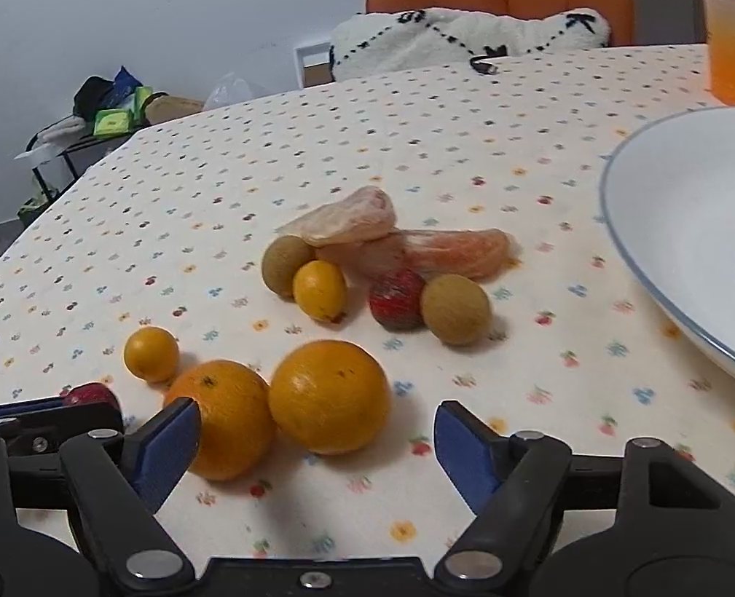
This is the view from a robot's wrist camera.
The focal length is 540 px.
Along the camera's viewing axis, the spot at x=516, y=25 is 0.754m out.
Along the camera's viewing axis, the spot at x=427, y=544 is 0.150m out.
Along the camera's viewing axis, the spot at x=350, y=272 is 0.239m out.
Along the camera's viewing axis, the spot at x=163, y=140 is 0.511m out.
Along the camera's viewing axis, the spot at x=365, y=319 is 0.235m out.
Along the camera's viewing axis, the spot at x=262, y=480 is 0.181m out.
